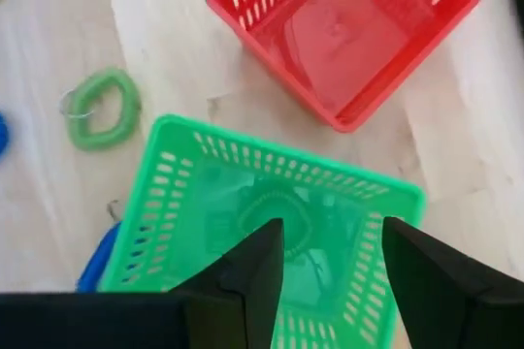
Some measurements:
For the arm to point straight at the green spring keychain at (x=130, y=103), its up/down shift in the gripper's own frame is three centimetres up.
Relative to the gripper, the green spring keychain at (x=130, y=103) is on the left.
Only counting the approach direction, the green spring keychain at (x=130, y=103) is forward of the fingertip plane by twelve centimetres.
